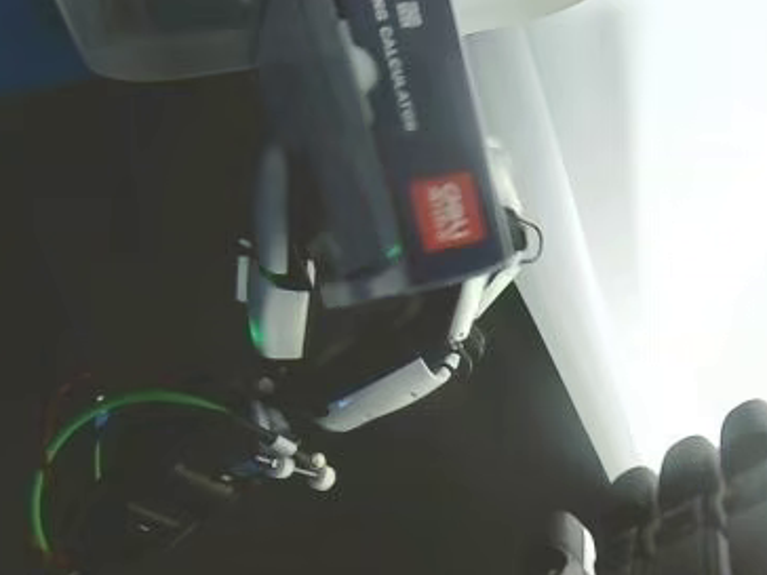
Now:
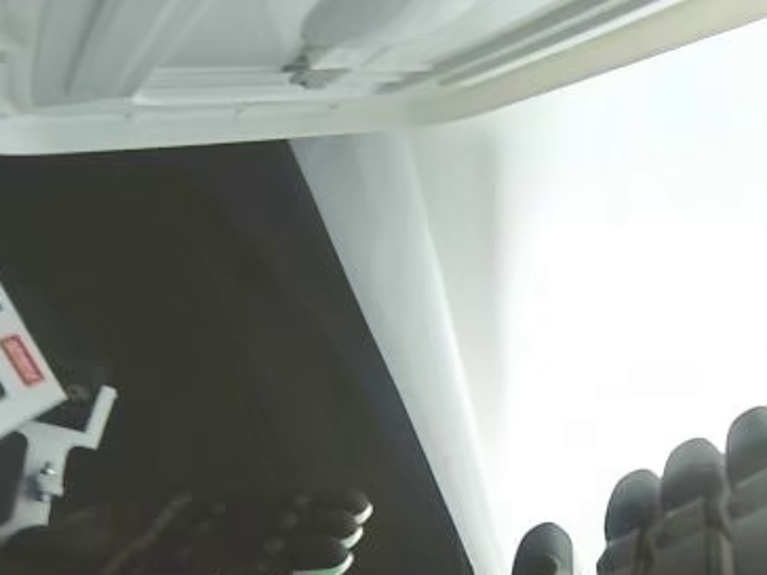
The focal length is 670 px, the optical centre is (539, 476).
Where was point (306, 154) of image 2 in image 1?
hidden
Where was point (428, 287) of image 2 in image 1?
[556, 201]
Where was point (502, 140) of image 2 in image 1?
[623, 12]
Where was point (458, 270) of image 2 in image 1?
[586, 176]
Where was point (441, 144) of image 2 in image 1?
[558, 35]
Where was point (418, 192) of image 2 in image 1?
[538, 96]
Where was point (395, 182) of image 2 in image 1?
[513, 88]
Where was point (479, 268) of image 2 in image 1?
[608, 168]
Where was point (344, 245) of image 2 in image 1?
hidden
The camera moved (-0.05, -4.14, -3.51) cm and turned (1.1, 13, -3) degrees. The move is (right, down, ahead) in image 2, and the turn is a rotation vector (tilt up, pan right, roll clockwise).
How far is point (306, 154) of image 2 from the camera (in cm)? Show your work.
Same point in image 1: hidden, so can't triangulate
Estimated depth ≈ 41.8 cm
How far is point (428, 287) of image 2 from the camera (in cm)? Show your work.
Same point in image 1: (556, 201)
Lens distortion: small
Without the rotation = (556, 201) rotated by (-1.1, -13, 3) degrees = (417, 208)
Shift in y = 208 − 287 = -79 px
Pixels from centre = 208 − 476 = -268 px
Depth = (focal length × move down − pixels from centre × move ahead) / shift = (670 × (-4.14) − (-268) × (-3.51)) / (-79) = (-2773.8 − 940.68) / (-79) = -3714.48 / (-79) = 47.0 cm
